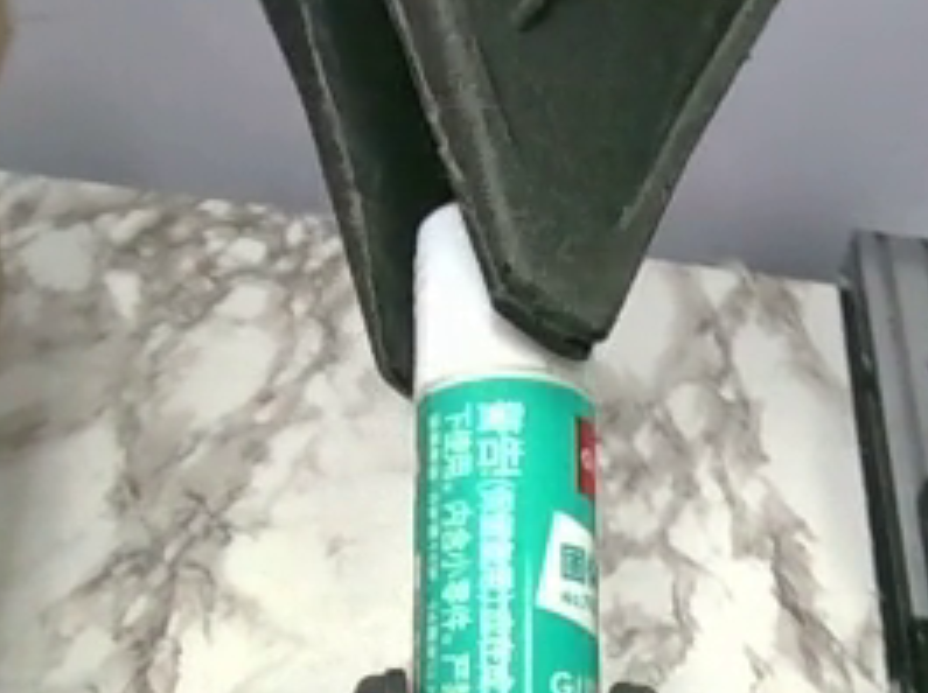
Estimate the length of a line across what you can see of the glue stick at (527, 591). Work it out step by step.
True span: about 1.8 cm
Endpoints: (418, 591), (597, 591)
Span in the image = 597 - 418 = 179 px
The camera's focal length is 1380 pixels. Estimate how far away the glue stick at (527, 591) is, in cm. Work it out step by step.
Distance from the camera = focal length * true span / span in the image = 1380 * 1.8 / 179 = 13.9 cm
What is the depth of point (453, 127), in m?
0.140
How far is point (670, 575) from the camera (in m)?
0.651
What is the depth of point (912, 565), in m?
0.666
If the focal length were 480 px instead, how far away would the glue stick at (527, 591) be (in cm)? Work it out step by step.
Distance from the camera = focal length * true span / span in the image = 480 * 1.8 / 179 = 4.8 cm
